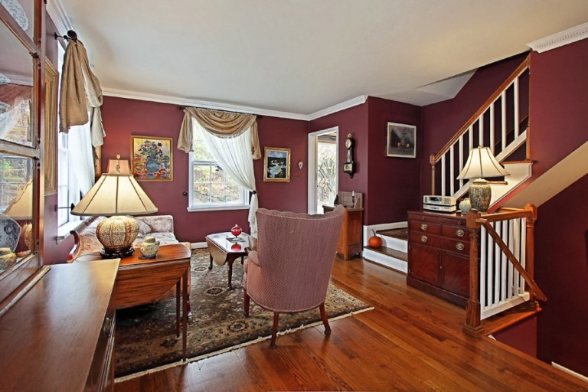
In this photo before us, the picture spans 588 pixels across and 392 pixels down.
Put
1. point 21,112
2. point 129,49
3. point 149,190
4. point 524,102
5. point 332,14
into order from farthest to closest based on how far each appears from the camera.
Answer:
point 149,190 → point 524,102 → point 129,49 → point 332,14 → point 21,112

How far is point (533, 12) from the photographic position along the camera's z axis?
2.15m

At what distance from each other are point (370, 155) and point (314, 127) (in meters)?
1.64

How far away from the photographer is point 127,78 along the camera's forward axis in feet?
11.9

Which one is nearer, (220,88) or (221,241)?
(221,241)

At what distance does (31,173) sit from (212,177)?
13.0 ft

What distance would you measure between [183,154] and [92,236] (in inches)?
81.1

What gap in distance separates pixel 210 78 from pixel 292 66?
3.69 feet

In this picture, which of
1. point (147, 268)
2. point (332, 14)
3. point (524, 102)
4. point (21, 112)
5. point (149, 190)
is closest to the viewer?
point (21, 112)

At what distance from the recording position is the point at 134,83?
150 inches

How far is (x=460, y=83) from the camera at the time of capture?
14.1 feet

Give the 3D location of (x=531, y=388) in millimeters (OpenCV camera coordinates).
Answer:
(1393, 1128, 1646)

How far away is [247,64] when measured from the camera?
3.17m

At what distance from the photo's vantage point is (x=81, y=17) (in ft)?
7.45

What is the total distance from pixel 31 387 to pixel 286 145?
5182mm

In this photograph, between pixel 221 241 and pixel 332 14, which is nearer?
pixel 332 14

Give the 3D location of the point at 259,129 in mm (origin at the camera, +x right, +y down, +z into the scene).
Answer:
(-634, -1247, 5227)

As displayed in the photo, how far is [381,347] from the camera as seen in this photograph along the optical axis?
204 centimetres

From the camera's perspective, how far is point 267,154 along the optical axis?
209 inches

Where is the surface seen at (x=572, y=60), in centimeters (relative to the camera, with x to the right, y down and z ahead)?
(239, -117, 241)

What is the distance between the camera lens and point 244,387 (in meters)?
1.64

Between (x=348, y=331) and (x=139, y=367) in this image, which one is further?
(x=348, y=331)

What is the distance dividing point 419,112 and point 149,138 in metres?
4.48
